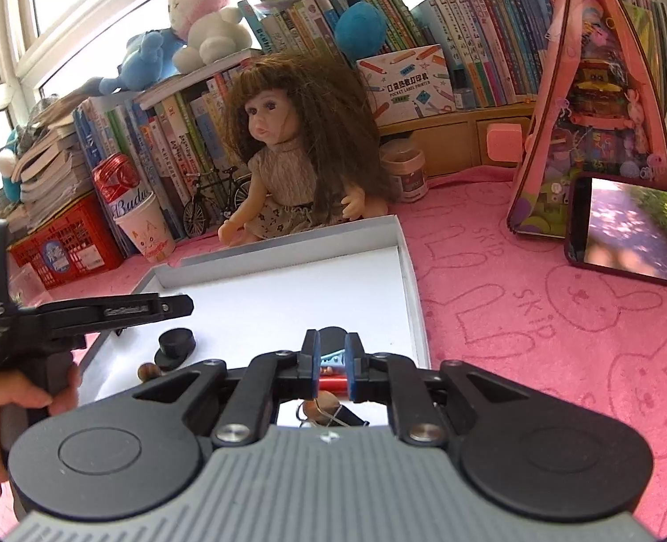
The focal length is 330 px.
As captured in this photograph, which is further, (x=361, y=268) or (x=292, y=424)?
(x=361, y=268)

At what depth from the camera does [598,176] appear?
194 mm

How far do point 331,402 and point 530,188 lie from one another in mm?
243

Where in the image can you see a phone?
(631, 229)

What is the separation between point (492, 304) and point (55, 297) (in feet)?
2.469

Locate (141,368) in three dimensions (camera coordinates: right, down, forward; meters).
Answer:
(-0.164, 0.085, 0.241)

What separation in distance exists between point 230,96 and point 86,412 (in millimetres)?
380

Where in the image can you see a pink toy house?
(596, 105)

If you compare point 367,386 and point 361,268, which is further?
point 361,268

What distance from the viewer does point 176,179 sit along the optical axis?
0.491 metres

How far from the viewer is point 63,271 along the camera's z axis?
546 millimetres

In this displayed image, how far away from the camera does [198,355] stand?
10.57 inches

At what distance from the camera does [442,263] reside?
0.951 feet

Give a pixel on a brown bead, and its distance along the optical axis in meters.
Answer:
(146,371), 0.239 meters

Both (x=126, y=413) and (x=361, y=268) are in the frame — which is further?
(x=361, y=268)

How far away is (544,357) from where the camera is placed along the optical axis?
0.585ft

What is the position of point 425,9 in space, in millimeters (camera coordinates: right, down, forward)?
(129, -360, 337)

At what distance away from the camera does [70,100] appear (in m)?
0.393

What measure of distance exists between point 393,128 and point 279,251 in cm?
22.8

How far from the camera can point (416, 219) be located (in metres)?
0.367
